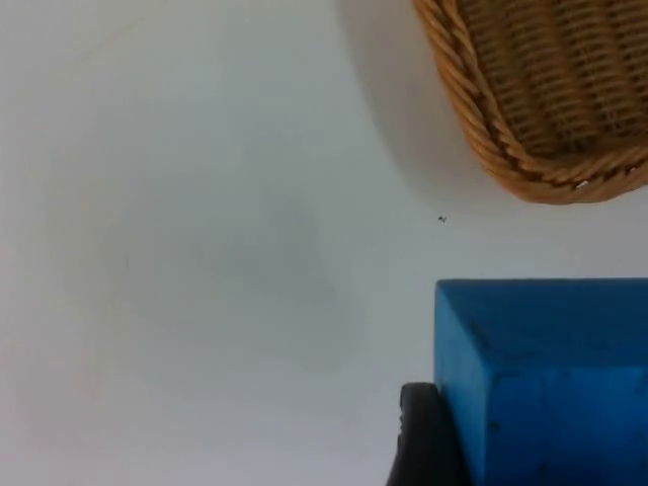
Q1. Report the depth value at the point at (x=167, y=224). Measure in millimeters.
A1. 301

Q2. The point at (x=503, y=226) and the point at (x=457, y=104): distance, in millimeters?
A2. 77

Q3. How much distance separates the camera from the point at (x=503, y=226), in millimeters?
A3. 295

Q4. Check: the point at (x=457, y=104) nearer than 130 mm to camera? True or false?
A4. False

